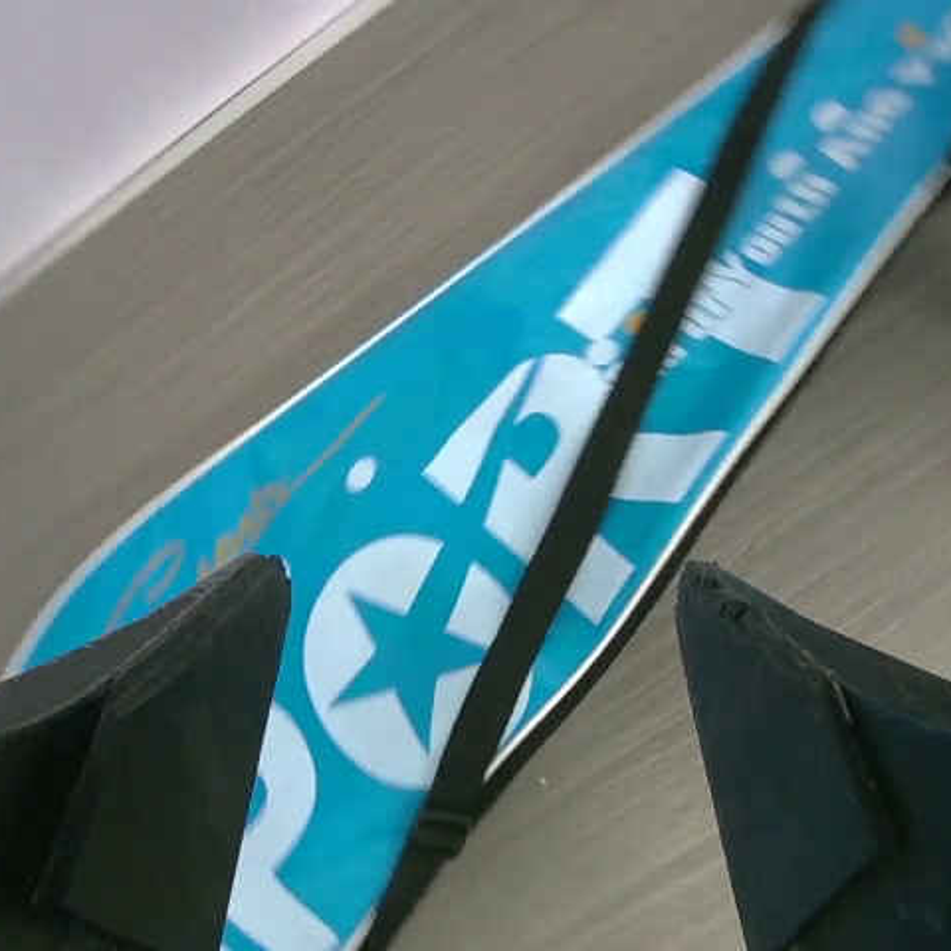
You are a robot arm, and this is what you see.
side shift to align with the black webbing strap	15 millimetres to the left
